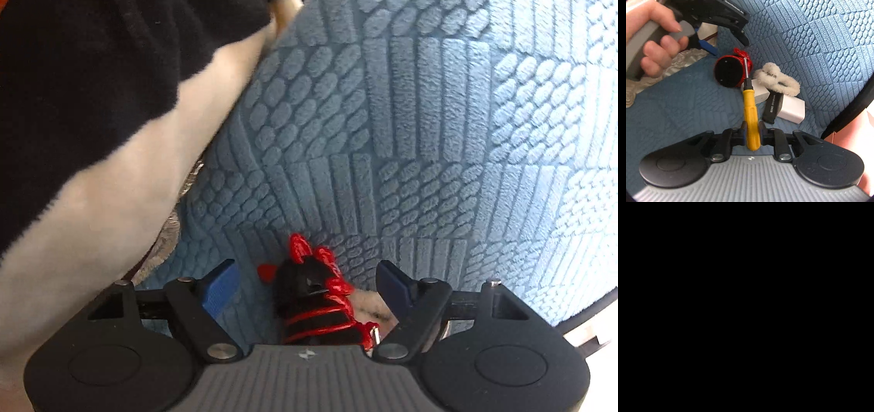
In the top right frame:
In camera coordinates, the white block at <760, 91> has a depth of 220 millimeters.
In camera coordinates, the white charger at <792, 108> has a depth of 209 millimeters.
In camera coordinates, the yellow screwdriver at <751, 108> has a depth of 139 millimeters.
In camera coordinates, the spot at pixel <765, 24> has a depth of 201 millimeters.
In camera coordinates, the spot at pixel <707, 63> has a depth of 278 millimeters.
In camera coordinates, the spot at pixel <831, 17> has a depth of 118 millimeters.
